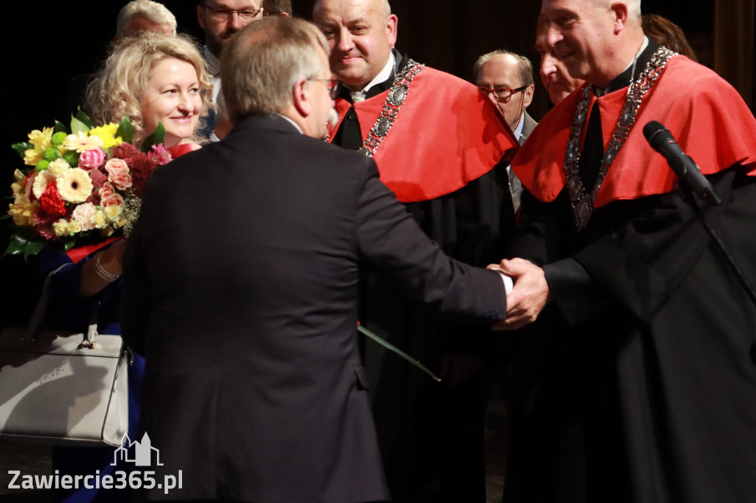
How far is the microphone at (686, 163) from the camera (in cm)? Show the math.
Edges: (647, 123), (718, 204)
True size across the line of sight ~ 25.0 cm
Size in pixels = sqrt((718 - 647)**2 + (204 - 123)**2) = 108 px
Focal length ~ 1940 px
Depth = focal length * true size / size in pixels = 1940 * 25.0 / 108 = 449.1 cm
